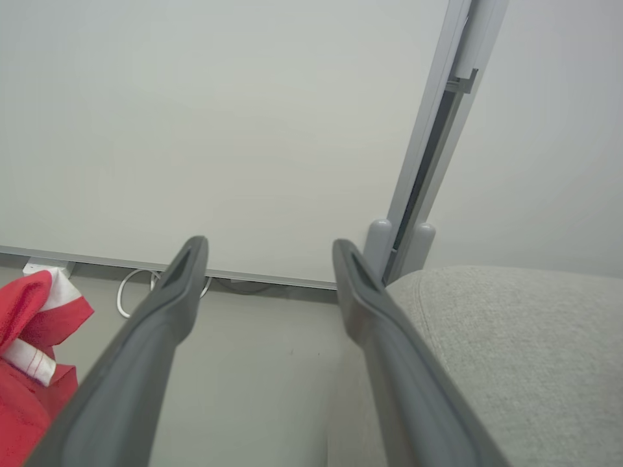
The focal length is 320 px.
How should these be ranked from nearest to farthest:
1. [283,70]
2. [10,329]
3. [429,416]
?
[429,416]
[10,329]
[283,70]

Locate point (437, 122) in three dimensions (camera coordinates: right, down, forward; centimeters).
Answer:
(19.4, -17.2, 51.2)

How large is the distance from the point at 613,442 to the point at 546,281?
160mm

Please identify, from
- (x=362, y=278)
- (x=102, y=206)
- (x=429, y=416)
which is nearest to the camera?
(x=429, y=416)

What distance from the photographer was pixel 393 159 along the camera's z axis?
53.9 centimetres

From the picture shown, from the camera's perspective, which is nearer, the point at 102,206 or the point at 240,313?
the point at 102,206

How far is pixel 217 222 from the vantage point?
589 mm

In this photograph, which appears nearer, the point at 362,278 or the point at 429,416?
the point at 429,416

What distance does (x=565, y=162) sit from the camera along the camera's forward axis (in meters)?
0.55

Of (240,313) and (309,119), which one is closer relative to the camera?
(309,119)

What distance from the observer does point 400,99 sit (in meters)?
0.49

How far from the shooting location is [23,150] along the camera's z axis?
0.50 meters

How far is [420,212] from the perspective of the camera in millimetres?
593

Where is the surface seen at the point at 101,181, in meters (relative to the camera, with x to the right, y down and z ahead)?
(-0.385, -0.095, 0.537)

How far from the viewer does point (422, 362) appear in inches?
2.69

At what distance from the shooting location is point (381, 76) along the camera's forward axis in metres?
0.47

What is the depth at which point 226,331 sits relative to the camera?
2.041 ft

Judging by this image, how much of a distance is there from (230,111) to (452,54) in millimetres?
331

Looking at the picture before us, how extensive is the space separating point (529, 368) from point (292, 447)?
38.5 cm

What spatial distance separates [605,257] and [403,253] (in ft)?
1.27

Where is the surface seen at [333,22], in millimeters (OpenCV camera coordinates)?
(30, -288, 431)

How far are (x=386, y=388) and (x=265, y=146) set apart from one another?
0.49 meters

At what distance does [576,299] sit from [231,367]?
49.5 centimetres
